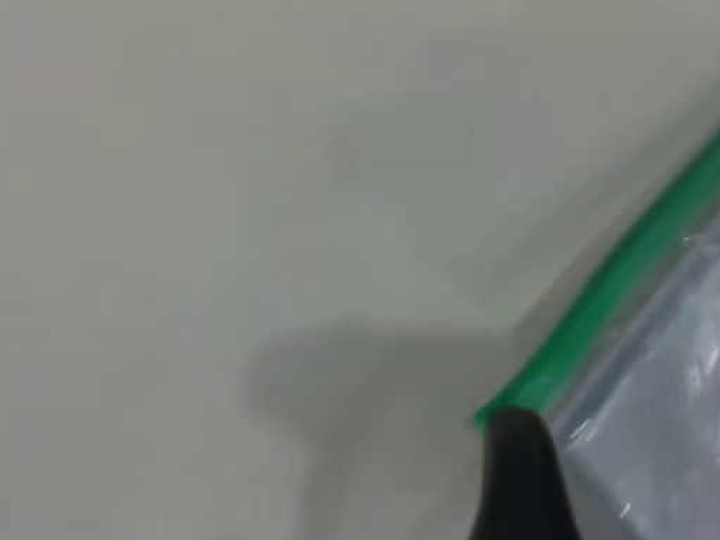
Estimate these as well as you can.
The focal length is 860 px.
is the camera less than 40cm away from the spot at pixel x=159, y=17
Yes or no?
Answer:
yes
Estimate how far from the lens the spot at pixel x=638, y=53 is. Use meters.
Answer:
The camera is 0.215m from the spot at pixel x=638, y=53.
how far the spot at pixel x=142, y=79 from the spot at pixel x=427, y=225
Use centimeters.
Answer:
8.0cm
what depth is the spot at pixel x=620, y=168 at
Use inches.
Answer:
8.3in.
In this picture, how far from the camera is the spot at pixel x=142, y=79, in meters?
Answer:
Somewhere near 0.219m.
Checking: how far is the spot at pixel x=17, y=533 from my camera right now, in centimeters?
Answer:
Estimated at 20.6cm.
